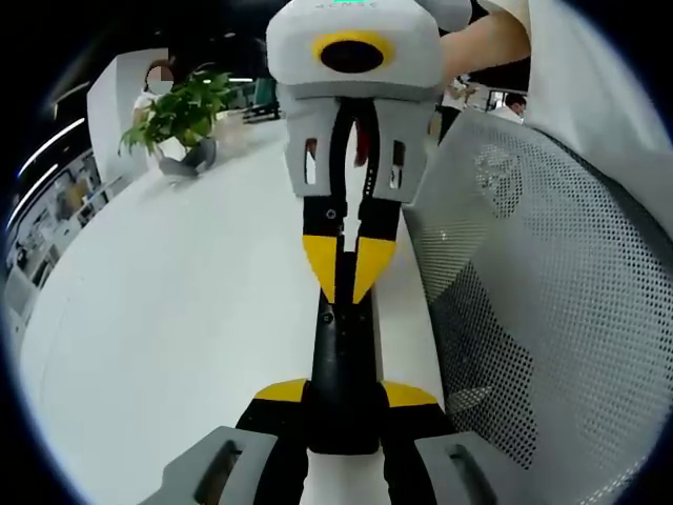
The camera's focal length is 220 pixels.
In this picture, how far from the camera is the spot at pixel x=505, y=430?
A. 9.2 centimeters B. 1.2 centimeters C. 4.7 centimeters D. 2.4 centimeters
A
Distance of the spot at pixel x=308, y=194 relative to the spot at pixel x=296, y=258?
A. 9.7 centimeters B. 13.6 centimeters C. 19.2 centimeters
A
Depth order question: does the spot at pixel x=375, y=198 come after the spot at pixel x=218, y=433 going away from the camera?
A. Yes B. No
A
